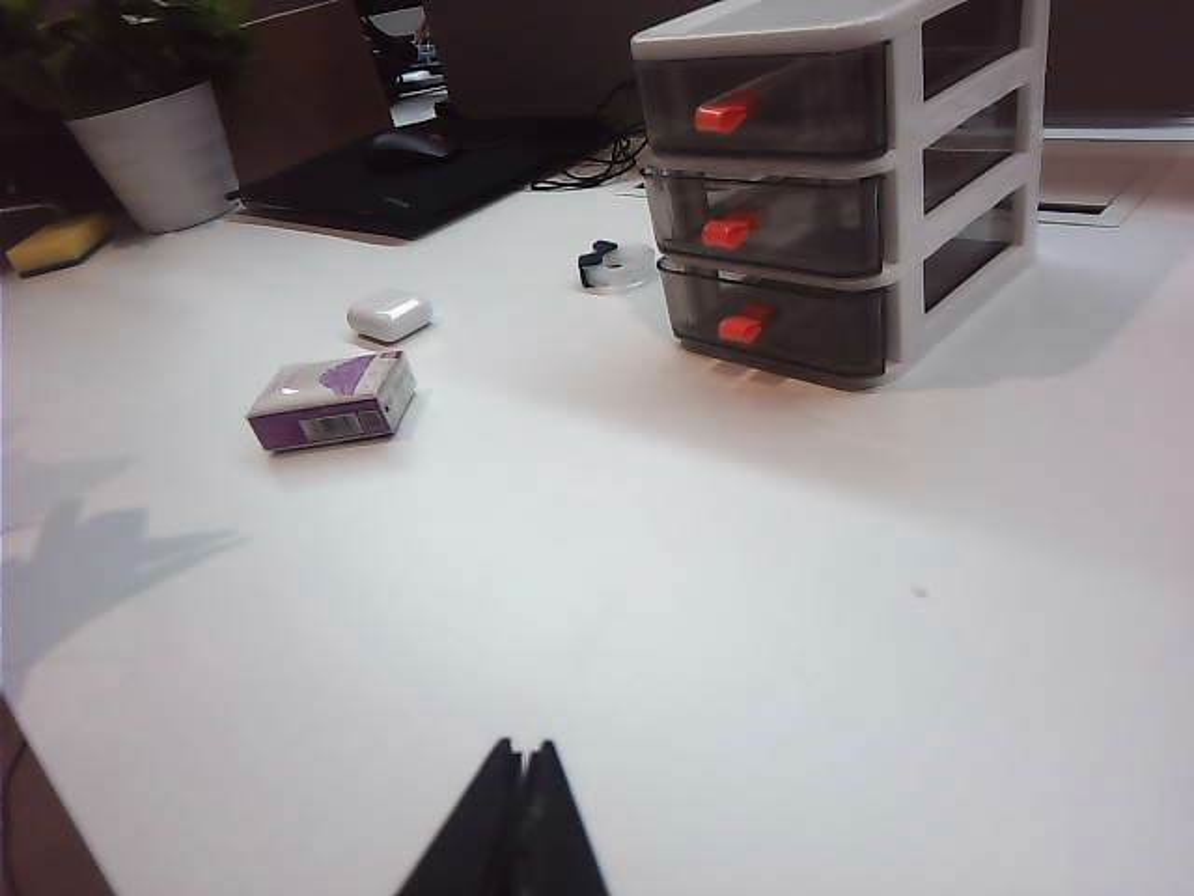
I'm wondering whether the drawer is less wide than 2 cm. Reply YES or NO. NO
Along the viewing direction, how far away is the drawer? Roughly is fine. 35 cm
